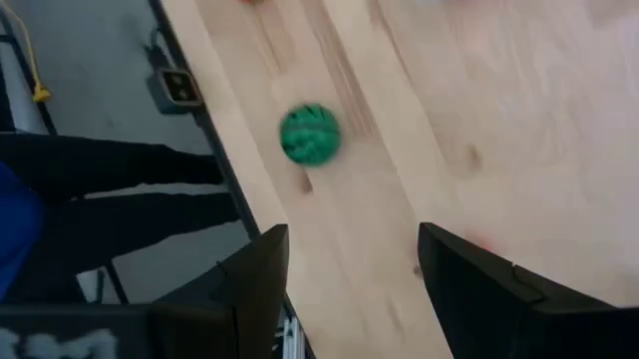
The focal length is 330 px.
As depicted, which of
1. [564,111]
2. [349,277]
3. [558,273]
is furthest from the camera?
[349,277]

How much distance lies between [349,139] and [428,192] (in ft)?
0.317

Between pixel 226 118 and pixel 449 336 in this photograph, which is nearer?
pixel 449 336

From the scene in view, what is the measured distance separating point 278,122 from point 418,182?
167 mm

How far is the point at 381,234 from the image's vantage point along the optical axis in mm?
347

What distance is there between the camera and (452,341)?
0.270 ft

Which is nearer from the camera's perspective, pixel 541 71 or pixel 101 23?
pixel 541 71

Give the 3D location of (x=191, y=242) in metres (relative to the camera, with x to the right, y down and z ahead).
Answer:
(-0.591, 0.289, 1.485)

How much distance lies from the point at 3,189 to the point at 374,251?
2.279 feet

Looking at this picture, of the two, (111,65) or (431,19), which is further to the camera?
(111,65)

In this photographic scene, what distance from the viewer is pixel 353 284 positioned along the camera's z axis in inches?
14.60

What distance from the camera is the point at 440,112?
303mm

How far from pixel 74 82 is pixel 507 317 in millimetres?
2149

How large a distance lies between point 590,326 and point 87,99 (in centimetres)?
208.4

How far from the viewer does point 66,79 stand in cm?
169.7

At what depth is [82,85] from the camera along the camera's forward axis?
165.7 centimetres

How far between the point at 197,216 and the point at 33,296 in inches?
16.56

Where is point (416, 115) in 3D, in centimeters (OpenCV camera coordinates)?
(9.4, -6.2, 31.2)

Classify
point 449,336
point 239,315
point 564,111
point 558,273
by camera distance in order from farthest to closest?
point 558,273, point 564,111, point 449,336, point 239,315

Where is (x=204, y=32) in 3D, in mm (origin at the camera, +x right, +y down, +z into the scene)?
(-137, -174, 383)

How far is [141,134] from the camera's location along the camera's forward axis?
1559mm

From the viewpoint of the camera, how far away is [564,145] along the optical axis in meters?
0.271

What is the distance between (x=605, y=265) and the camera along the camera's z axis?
276mm
